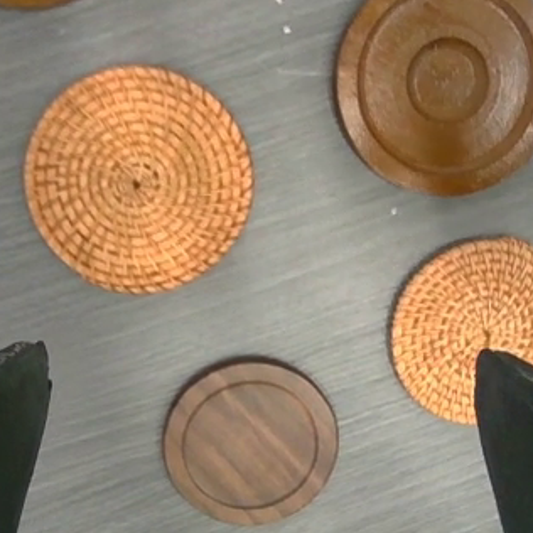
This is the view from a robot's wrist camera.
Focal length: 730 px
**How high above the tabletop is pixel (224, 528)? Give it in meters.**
0.000m

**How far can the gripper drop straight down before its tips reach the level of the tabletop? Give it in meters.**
0.216m

